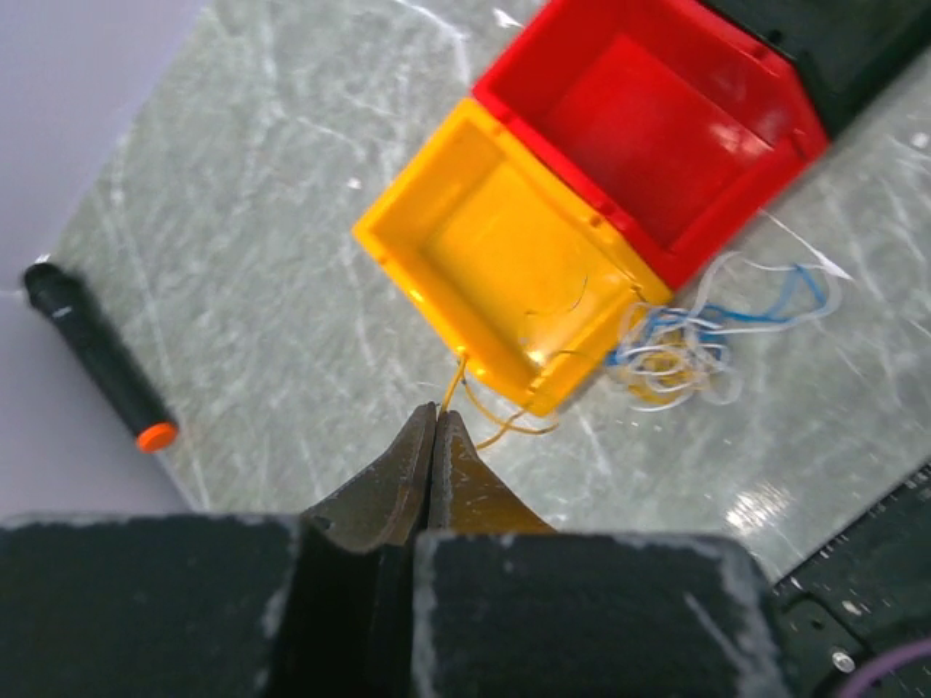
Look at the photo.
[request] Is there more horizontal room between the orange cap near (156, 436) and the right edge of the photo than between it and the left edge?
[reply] yes
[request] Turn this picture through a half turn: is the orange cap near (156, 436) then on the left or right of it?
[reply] right
